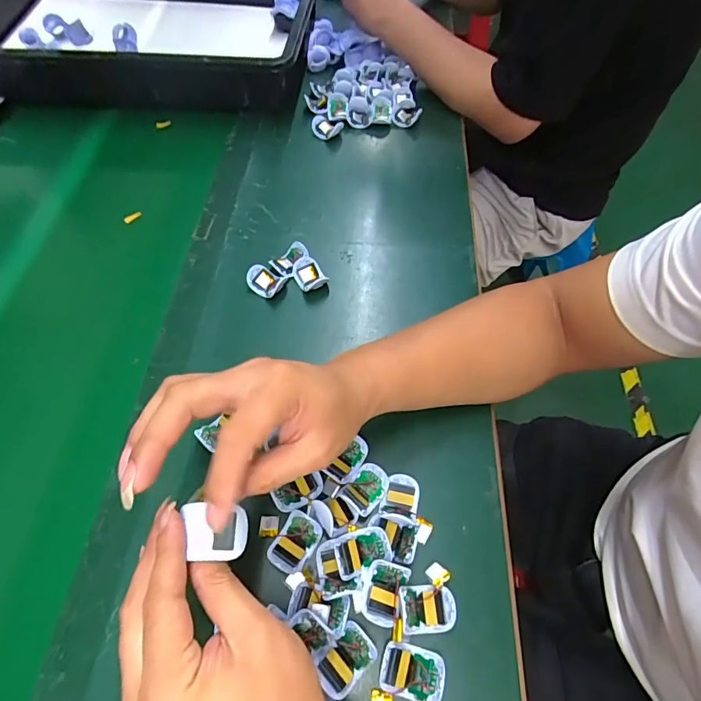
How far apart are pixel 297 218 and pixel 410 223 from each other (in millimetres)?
141

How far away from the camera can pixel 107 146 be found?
699mm

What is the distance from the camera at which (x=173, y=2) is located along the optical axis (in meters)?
0.820

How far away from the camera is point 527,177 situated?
778mm

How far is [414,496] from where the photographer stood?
0.363 metres

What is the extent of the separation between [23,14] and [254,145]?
0.623 m

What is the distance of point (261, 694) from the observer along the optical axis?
20.2cm

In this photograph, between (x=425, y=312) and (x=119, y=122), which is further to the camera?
(x=119, y=122)

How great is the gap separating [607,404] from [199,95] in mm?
707

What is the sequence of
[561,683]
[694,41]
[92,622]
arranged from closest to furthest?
1. [92,622]
2. [561,683]
3. [694,41]

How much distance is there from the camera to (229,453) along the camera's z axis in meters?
0.228

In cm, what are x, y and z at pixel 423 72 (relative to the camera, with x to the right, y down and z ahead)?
(12.1, -46.0, 72.6)

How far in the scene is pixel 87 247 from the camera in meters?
0.805

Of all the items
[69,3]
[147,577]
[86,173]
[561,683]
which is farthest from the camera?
[69,3]

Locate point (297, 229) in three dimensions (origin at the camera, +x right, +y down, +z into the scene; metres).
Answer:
(-0.063, -0.146, 0.527)

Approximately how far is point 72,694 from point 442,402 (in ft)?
1.106

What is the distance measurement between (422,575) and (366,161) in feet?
1.725

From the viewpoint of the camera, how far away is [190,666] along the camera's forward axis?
0.198m

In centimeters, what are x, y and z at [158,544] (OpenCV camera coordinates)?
(-10.2, 10.3, 23.3)

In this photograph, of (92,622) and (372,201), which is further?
(372,201)

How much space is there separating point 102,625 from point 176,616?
161 millimetres

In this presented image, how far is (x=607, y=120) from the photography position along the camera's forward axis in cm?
67.6

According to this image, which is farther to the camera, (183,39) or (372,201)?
(183,39)
